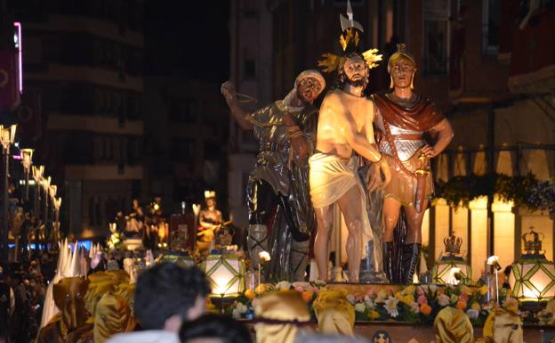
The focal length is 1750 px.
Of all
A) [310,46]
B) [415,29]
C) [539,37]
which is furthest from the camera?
[310,46]

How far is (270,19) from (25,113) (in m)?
13.6

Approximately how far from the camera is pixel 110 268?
18703mm

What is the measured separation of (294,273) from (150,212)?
1231 inches

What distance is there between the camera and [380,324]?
52.6ft

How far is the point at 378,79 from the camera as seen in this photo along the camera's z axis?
40.4 m

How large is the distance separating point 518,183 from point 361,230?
36.0 feet

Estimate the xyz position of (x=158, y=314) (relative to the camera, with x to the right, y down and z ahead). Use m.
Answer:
(-0.59, 0.71, 8.78)

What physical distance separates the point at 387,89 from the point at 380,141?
1983 cm

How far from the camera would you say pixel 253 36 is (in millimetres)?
72125

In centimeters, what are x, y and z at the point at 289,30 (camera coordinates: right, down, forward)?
(44, -513, 6406)

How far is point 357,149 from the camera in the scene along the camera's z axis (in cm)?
1745

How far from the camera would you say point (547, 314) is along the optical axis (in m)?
16.4

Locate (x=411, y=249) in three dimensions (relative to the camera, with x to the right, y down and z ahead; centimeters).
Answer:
(143, 83, 1877)

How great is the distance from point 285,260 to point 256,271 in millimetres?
2472

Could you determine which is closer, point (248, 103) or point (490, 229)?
point (248, 103)

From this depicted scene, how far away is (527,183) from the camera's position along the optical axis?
27.8m

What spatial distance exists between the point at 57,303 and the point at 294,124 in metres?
3.53

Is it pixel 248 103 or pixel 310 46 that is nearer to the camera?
pixel 248 103

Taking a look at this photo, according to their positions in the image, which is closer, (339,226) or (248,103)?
(248,103)

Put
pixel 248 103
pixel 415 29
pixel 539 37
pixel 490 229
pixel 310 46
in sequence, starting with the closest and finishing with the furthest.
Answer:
pixel 248 103
pixel 539 37
pixel 490 229
pixel 415 29
pixel 310 46

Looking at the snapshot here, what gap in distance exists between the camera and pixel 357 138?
687 inches

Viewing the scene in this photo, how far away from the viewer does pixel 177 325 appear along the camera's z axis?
876cm
